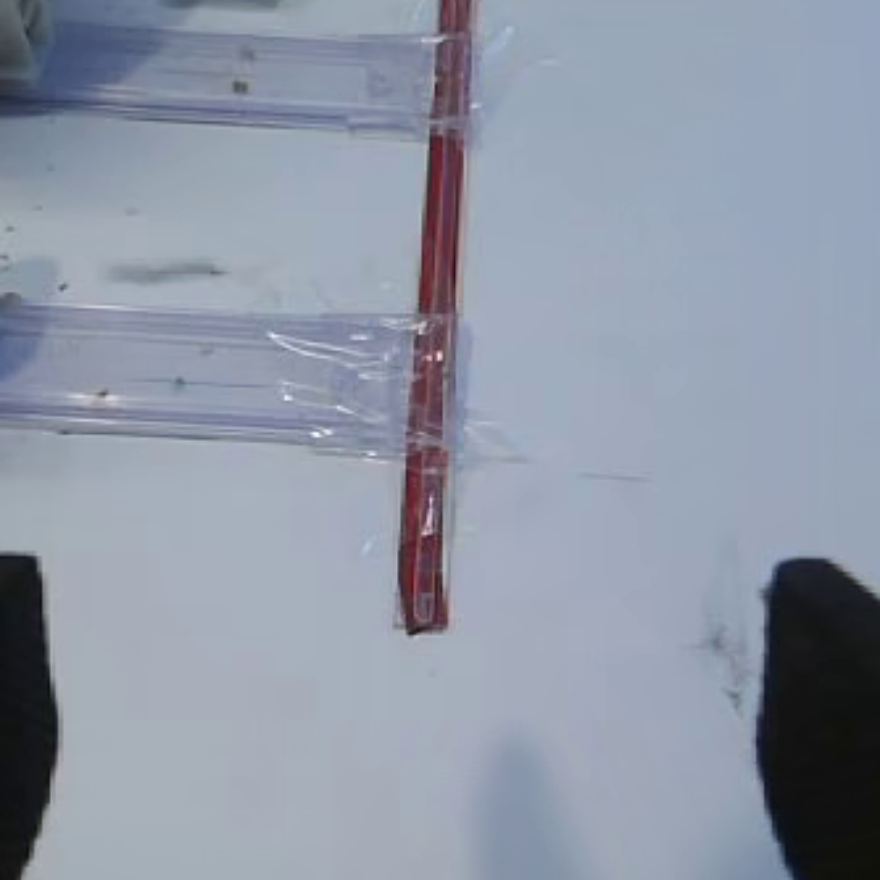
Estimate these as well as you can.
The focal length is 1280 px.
[request] Tell me if the tool tip is pointed at the red strip with no more than 0.64 in of miss.
[reply] No
